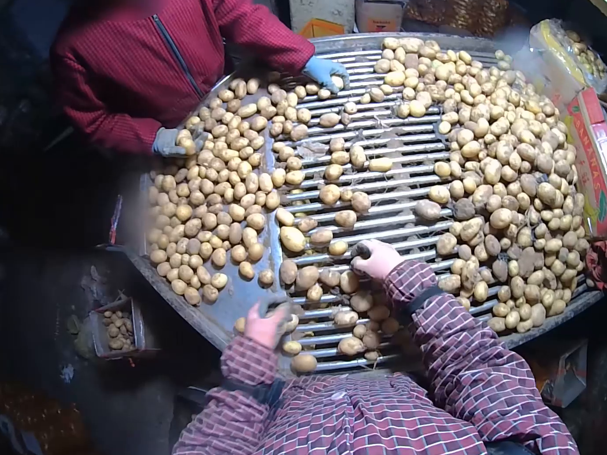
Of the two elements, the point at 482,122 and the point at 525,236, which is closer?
the point at 525,236

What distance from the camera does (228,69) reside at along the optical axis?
770 mm

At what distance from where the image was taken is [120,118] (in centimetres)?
55.2

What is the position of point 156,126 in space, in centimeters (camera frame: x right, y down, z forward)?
(-40.2, -26.3, 61.9)

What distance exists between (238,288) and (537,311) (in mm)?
717

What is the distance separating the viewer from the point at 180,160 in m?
0.706

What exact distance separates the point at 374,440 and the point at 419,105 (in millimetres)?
749

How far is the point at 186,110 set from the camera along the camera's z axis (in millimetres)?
698

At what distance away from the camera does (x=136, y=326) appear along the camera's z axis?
0.760 meters

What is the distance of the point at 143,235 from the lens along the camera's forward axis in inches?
26.32

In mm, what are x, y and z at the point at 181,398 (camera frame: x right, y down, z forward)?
(-358, 501, 617)

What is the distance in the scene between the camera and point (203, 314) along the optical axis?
604mm

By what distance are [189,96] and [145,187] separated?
0.952 ft

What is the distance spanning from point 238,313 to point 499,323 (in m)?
0.606

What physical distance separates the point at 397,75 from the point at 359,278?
1.920 ft

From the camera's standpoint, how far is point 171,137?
648 mm

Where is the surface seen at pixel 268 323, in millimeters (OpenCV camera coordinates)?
(-60, 163, 440)

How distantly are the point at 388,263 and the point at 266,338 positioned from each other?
0.253 meters

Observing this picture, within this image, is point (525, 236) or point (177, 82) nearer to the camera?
point (525, 236)

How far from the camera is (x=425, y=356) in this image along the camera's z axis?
0.358 meters
